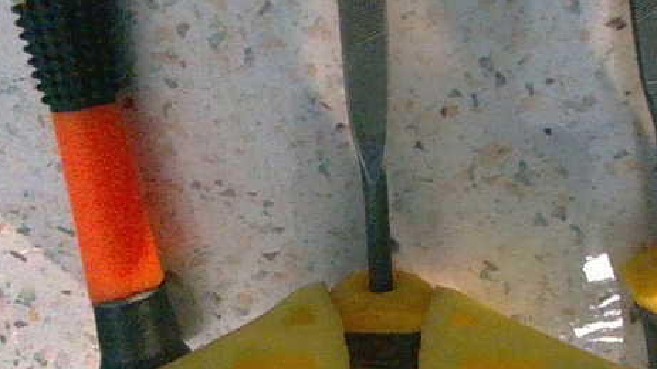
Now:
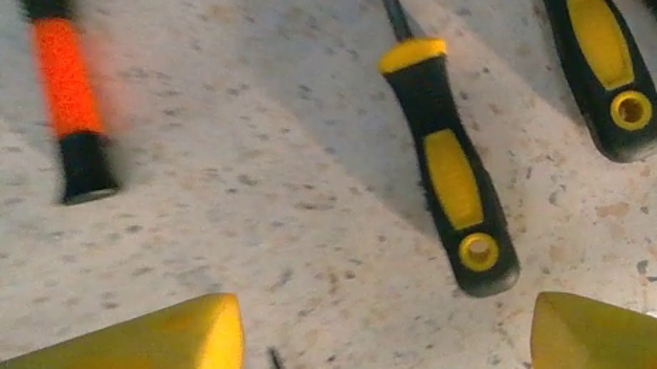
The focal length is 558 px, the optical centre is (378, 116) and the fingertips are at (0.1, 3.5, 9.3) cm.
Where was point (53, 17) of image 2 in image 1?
[95, 106]
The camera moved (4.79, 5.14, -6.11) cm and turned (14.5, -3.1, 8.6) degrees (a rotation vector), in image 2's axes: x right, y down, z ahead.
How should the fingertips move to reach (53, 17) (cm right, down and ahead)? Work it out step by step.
Match in image 1: (95, 106)
Lens distortion: small
With the camera's turn undone = (95, 106) rotated by (-14.5, 3.1, -8.6) degrees = (135, 289)
Shift in y = 289 - 17 = 272 px
Pixels from centre = 289 - 116 = 173 px
Depth = (focal length * move down - pixels from centre * move ahead) / shift = (558 * 5.14 - 173 * (-6.11)) / 272 = (2868.12 - (-1057.03)) / 272 = 3925.15 / 272 = 14.4 cm
Right of the camera = (x - centre x) * depth / focal length = (53 - 378) * 14.4 / 558 = -8.4 cm
Down from the camera = (y - centre y) * depth / focal length = (17 - 116) * 14.4 / 558 = -2.6 cm
From the fingertips = (right, down, depth) - fingertips = (-8.4, -2.6, 14.4) - (0.1, 3.5, 9.3) = (-8.5, -6.1, 5.1) cm
Between the fingers? no
